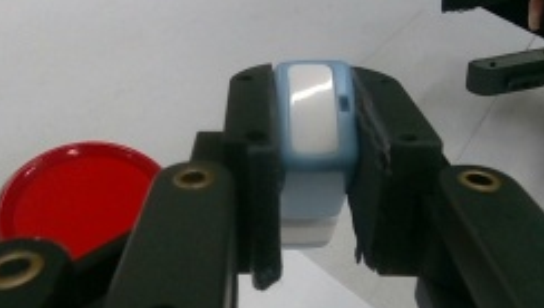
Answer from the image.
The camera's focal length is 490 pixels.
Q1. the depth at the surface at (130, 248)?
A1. I'd say 6.4 centimeters.

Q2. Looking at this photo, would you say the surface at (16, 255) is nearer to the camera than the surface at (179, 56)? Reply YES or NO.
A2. YES

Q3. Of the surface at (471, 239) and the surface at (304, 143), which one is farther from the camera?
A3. The surface at (304, 143) is the more distant one.

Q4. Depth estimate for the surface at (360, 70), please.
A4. That's 11.5 centimeters.

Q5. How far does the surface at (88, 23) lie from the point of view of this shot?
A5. It's about 31.5 centimeters away.

